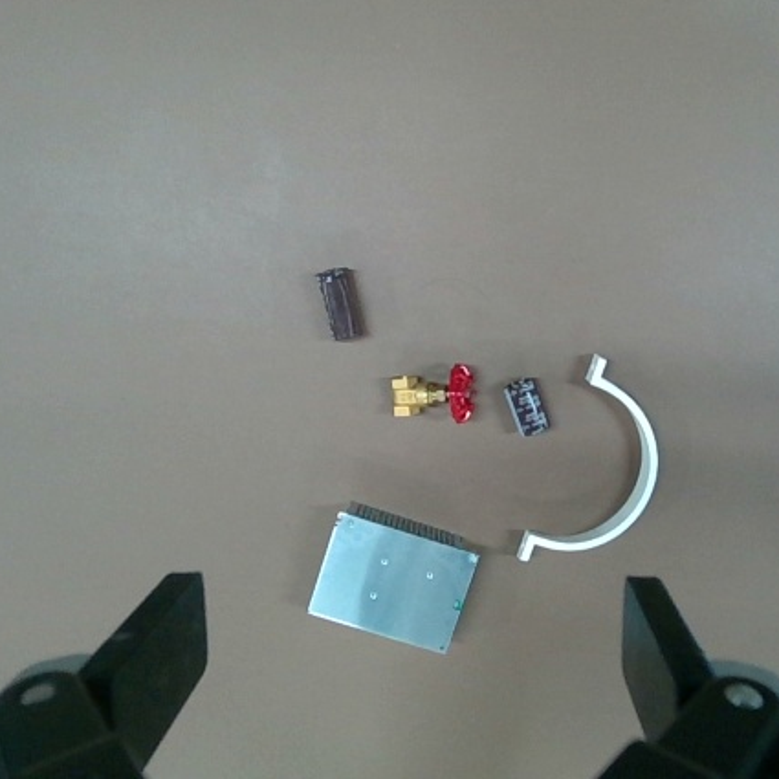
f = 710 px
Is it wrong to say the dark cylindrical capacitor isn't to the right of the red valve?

no

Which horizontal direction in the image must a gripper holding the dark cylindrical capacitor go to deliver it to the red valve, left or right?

right

